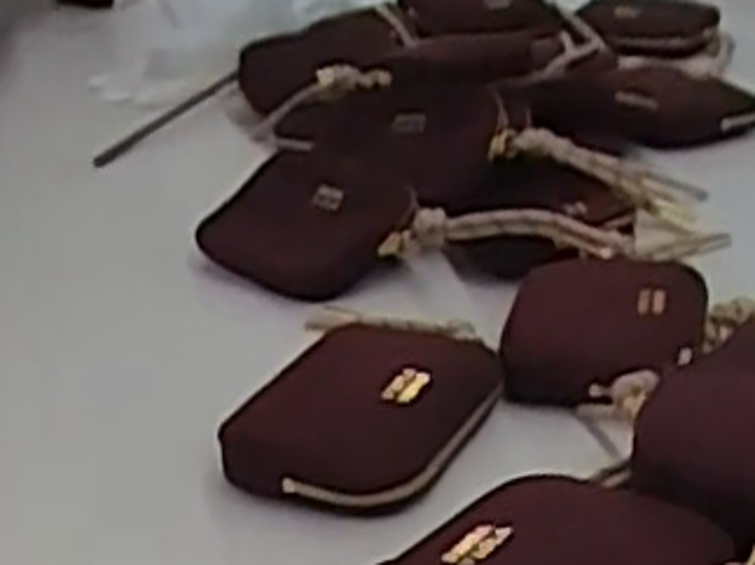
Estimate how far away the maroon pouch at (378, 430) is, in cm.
54.1
